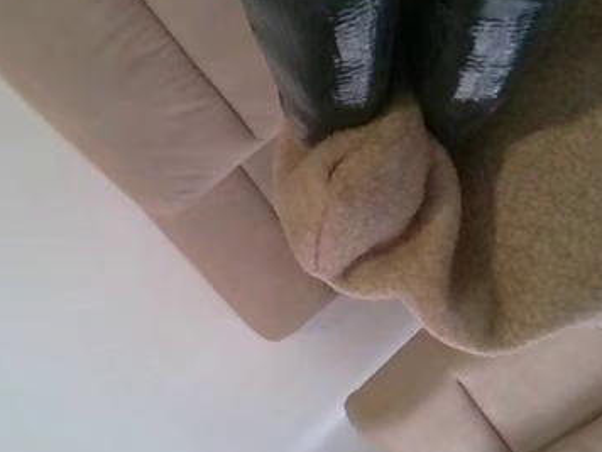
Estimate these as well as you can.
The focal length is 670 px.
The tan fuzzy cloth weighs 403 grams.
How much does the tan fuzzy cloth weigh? The tan fuzzy cloth weighs 403 grams.
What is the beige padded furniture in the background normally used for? Sitting or lounging
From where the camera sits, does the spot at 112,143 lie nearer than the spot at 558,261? nope
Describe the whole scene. Two dark, shiny gripper fingers reach in from the top and pinch a bunched-up part of a tan, fuzzy cloth. The rest of the cloth spreads out to the right. Behind it are beige padded furniture and a plain white surface.
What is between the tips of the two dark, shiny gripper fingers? A fold of tan fuzzy cloth
